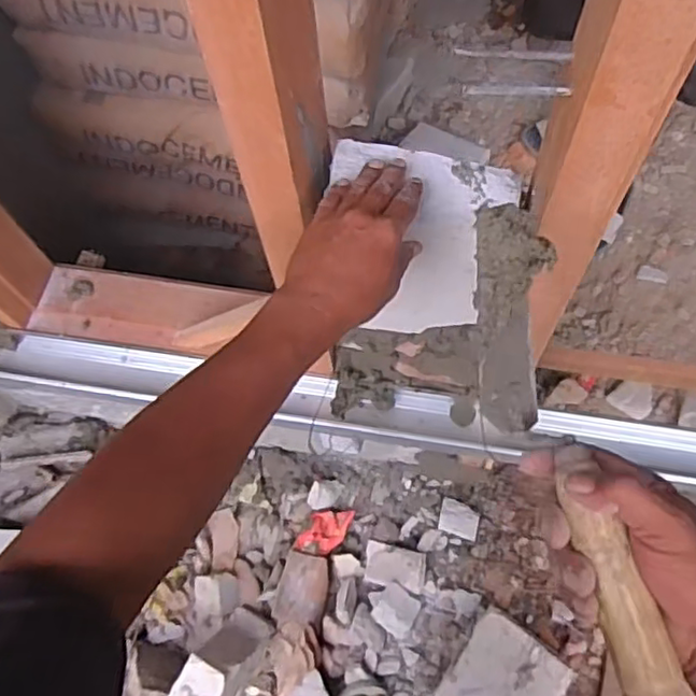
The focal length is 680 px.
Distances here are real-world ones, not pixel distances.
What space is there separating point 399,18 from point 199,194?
2.247 ft

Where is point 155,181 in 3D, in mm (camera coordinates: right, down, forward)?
(-376, -329, 1334)

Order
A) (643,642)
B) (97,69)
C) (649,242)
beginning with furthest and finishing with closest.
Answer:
(649,242), (97,69), (643,642)

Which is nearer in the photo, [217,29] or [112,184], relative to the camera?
[217,29]

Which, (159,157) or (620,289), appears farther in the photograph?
(620,289)

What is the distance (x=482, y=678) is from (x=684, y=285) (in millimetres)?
911

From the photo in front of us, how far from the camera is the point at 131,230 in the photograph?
1.417 metres

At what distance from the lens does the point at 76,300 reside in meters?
0.956

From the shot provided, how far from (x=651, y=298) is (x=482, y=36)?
0.832m

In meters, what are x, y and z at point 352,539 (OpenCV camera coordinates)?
(0.011, 0.363, 1.320)

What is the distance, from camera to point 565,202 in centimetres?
48.6

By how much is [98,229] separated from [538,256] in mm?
1169

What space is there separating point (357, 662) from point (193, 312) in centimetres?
70.8

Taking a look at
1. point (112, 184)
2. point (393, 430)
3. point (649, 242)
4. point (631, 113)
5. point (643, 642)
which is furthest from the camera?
point (649, 242)

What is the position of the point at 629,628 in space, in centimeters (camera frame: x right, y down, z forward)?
(15.0, 14.8, 35.9)

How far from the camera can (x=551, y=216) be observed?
1.648 ft

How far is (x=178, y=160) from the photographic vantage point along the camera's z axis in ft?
3.939

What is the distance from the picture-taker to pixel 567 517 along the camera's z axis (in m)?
0.389

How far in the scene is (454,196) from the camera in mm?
591

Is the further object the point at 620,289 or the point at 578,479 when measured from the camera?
the point at 620,289

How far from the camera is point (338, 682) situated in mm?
1220

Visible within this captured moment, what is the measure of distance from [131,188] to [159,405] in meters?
1.035

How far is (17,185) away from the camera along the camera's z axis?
1276 millimetres
